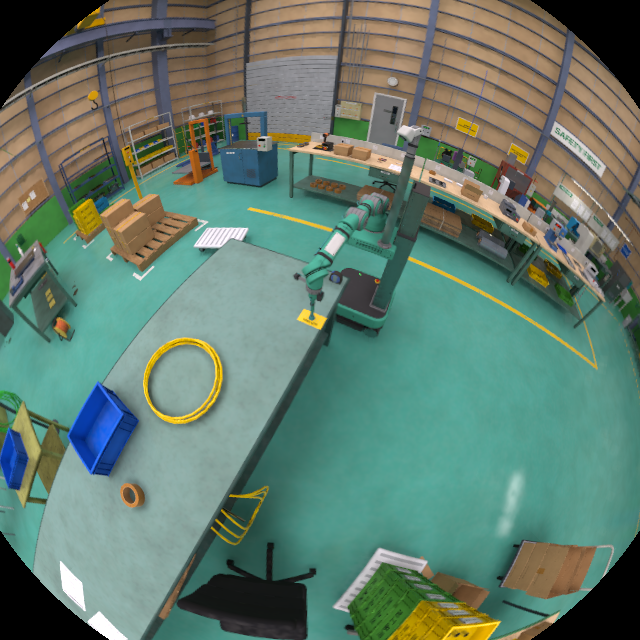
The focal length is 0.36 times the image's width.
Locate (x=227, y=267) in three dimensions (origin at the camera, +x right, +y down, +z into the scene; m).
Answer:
(-0.566, -0.321, 1.312)

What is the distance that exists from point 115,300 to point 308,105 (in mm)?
7171

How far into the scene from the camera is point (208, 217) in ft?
9.751

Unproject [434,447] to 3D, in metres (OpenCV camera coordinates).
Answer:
(0.879, 0.979, 1.435)

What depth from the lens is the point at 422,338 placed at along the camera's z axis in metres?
2.001

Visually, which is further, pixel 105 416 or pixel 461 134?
pixel 461 134

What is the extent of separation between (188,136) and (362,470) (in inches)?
414.11

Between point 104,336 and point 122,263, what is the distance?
1.260m

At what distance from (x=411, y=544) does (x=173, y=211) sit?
5177mm

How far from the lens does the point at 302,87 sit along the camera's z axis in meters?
4.362

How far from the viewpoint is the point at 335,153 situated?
2.574 meters

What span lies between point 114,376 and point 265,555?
4.773 feet

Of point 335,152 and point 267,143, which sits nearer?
point 335,152

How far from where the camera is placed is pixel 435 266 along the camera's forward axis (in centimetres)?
263.8

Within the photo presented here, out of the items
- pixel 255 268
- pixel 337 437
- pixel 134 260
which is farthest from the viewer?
pixel 134 260

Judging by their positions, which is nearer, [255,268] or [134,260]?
[255,268]

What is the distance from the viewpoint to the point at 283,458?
4.476 ft

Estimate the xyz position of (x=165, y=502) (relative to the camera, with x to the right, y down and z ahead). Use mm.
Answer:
(-624, 737, 572)

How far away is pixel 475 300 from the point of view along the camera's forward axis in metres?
2.365

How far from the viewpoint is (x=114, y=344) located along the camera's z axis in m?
1.689

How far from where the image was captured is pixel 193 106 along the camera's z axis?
4682mm

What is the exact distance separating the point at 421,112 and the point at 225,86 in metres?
6.921

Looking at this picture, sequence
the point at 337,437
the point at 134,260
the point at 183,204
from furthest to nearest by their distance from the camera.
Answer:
the point at 183,204
the point at 134,260
the point at 337,437
